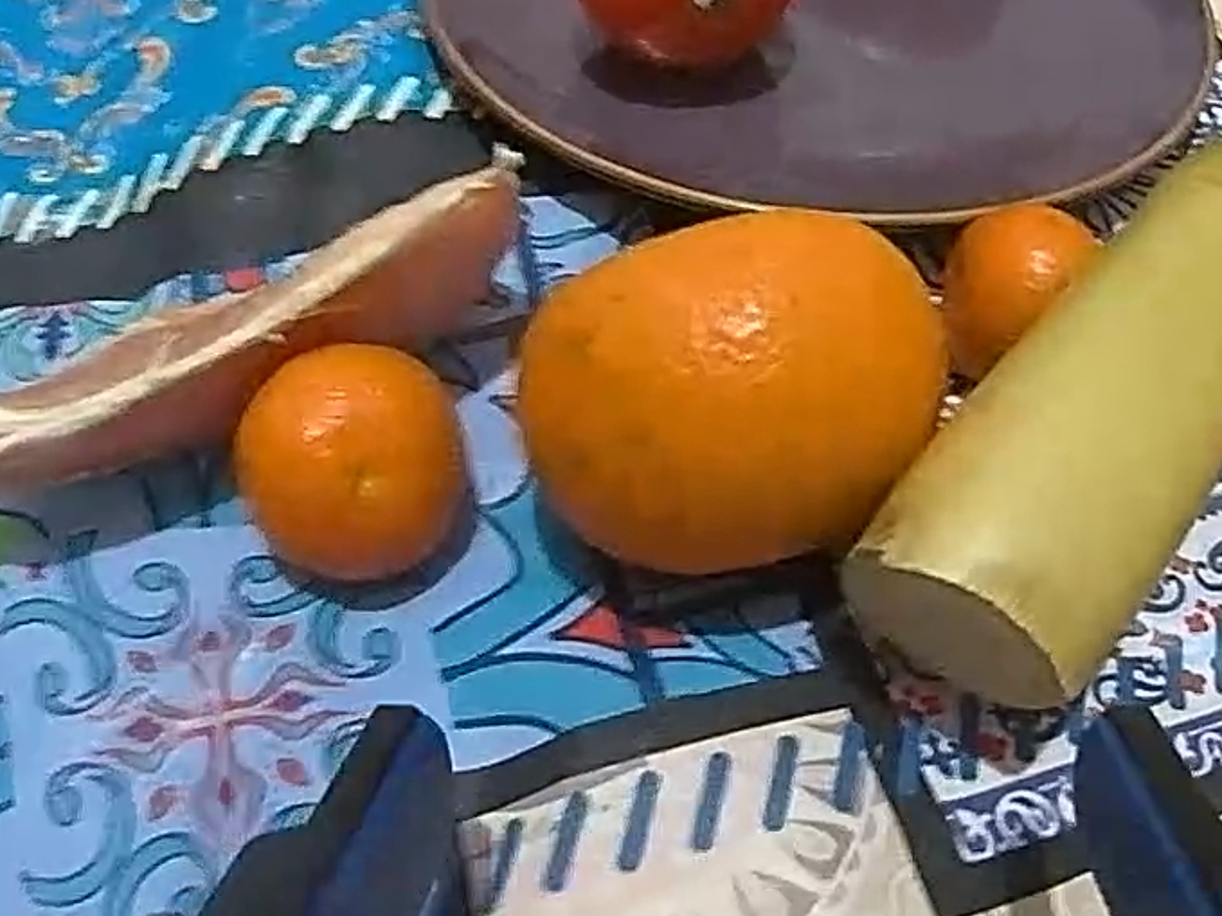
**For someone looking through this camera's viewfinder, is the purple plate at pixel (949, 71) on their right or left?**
Right

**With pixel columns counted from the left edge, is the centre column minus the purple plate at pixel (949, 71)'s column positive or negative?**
Negative

